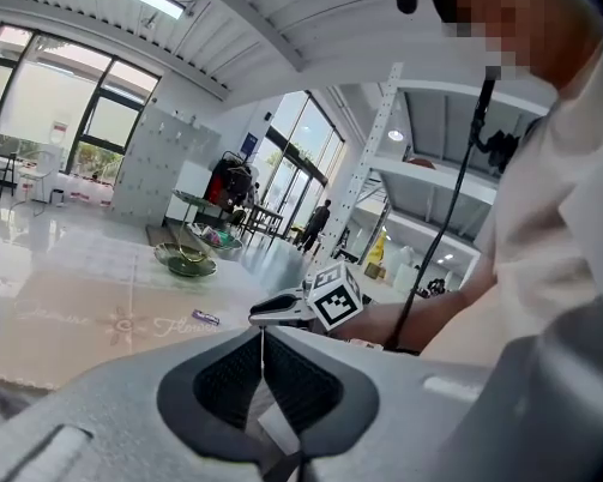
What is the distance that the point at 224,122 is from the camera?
2924 mm

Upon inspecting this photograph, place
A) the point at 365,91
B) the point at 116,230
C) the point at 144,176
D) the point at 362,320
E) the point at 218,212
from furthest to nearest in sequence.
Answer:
the point at 365,91 → the point at 218,212 → the point at 144,176 → the point at 116,230 → the point at 362,320

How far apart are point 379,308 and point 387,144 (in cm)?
606.3

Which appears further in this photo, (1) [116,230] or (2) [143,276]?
(1) [116,230]

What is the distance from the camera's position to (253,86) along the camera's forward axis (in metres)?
2.241

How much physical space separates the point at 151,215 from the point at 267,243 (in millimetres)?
2672

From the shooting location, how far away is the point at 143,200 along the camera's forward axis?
2.137 m

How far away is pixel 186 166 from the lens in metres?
2.468

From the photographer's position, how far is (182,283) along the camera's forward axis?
51.1cm

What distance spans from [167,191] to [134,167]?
2.114ft

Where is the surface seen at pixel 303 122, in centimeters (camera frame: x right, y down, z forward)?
(17.0, -329.4, 458.4)

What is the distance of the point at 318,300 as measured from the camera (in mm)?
269

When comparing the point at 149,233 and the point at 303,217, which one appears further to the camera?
the point at 303,217

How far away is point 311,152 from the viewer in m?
5.203

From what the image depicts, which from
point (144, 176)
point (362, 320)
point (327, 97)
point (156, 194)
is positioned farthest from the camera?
point (327, 97)

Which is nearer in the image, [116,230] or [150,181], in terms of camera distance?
[116,230]

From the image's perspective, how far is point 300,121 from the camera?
448.8 cm

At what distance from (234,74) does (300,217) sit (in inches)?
164.52

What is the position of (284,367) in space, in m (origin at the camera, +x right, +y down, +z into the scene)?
(-0.007, 0.067, 0.085)

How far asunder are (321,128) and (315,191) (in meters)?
1.983

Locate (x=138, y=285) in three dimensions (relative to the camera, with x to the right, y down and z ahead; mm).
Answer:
(-445, 131, 371)

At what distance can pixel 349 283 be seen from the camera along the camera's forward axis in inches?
10.77

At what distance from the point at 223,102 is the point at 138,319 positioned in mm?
3890
